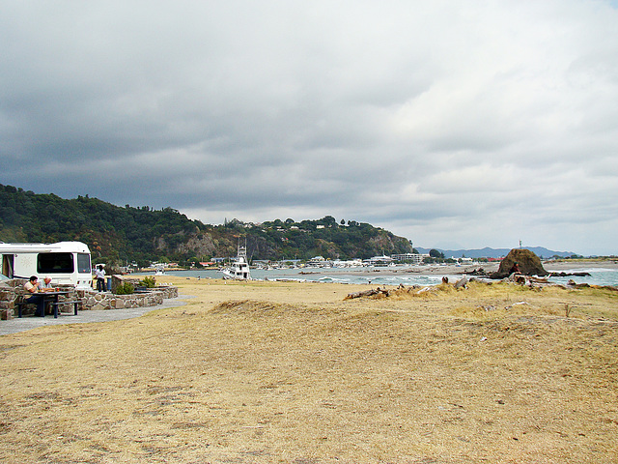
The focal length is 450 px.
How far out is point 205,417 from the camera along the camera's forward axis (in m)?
4.72

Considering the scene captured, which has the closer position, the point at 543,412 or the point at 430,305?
the point at 543,412

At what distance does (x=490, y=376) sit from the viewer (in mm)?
5695

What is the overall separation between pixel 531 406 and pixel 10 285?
46.5ft

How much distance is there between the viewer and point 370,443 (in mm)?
3906

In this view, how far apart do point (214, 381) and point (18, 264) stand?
15805mm

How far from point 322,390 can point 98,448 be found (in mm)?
2636

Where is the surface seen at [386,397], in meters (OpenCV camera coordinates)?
(0.89, 1.89, 5.18)

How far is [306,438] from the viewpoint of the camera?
13.3 feet

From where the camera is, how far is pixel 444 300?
14.2 m

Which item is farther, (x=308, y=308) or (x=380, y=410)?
(x=308, y=308)

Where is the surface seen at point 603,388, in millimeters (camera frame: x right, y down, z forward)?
(3187, 1690, 4926)

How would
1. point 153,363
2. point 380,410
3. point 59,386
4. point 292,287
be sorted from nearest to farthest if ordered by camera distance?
point 380,410 → point 59,386 → point 153,363 → point 292,287

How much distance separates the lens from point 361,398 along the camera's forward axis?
5223mm

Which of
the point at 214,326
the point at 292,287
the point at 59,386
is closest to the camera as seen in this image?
the point at 59,386

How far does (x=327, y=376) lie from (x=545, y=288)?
16.4 metres

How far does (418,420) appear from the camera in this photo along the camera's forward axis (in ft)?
14.5

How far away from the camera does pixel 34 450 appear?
3.85 meters

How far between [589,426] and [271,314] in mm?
8203

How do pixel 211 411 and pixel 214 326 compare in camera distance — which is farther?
pixel 214 326

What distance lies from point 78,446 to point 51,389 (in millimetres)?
2342

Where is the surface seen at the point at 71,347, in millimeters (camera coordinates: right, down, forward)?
(-4649, 2263, 8914)

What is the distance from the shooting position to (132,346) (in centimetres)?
900
